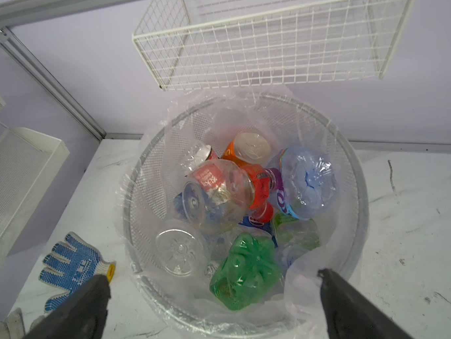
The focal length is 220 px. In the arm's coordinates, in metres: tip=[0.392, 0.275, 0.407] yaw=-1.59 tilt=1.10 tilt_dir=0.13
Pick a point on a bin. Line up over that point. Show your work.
Bin: at (359, 212)
Where the gripper would land: (248, 304)
Error right in the image ≈ 0.107 m
Error up in the image ≈ 0.063 m
Image right, in the arm's axes = (cos(yaw), sin(yaw)) = (cos(-1.59), sin(-1.59)) = (-0.019, -1.000)
Image up, in the arm's axes = (-sin(yaw), cos(yaw)) = (1.000, -0.019)
Move = error right · image right + error up · image up = 0.107 · (-0.019, -1.000) + 0.063 · (1.000, -0.019) = (0.061, -0.108) m
Target = tip + move = (0.392, 0.275) + (0.061, -0.108) = (0.453, 0.167) m
Length of the move = √(0.061² + (-0.108)²) = 0.124 m
Lined up before moving (within 0.02 m)? 0.124 ≥ 0.02, so no
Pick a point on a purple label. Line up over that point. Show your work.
Purple label: at (280, 199)
Where the gripper would land: (248, 304)
Error right in the image ≈ 0.045 m
Error up in the image ≈ 0.113 m
Image right, in the arm's axes = (cos(yaw), sin(yaw)) = (cos(-1.59), sin(-1.59)) = (-0.019, -1.000)
Image up, in the arm's axes = (-sin(yaw), cos(yaw)) = (1.000, -0.019)
Move = error right · image right + error up · image up = 0.045 · (-0.019, -1.000) + 0.113 · (1.000, -0.019) = (0.112, -0.047) m
Target = tip + move = (0.392, 0.275) + (0.112, -0.047) = (0.504, 0.228) m
Length of the move = √(0.112² + (-0.047)²) = 0.121 m
Lined up before moving (within 0.02 m)? 0.121 ≥ 0.02, so no
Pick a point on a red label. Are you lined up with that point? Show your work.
Red label: at (208, 179)
Where the gripper would land: (248, 304)
Error right in the image ≈ -0.037 m
Error up in the image ≈ 0.123 m
Image right, in the arm's axes = (cos(yaw), sin(yaw)) = (cos(-1.59), sin(-1.59)) = (-0.019, -1.000)
Image up, in the arm's axes = (-sin(yaw), cos(yaw)) = (1.000, -0.019)
Move = error right · image right + error up · image up = -0.037 · (-0.019, -1.000) + 0.123 · (1.000, -0.019) = (0.124, 0.035) m
Target = tip + move = (0.392, 0.275) + (0.124, 0.035) = (0.516, 0.310) m
Length of the move = √(0.124² + 0.035²) = 0.129 m
Lined up (within 0.02 m)? 0.129 ≥ 0.02, so no
